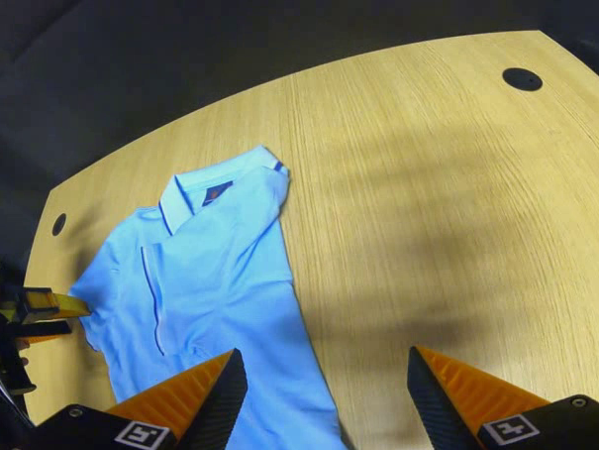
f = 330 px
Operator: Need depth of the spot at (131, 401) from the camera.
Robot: About 8.9 cm.
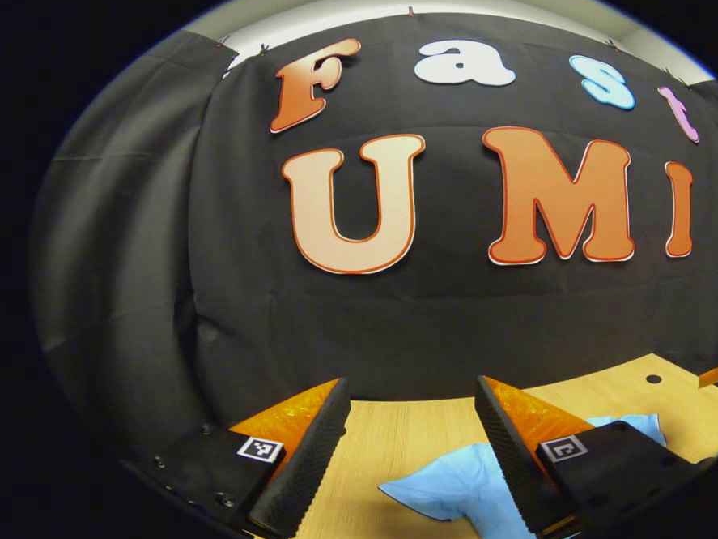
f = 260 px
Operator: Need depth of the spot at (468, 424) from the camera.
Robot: About 43.0 cm.
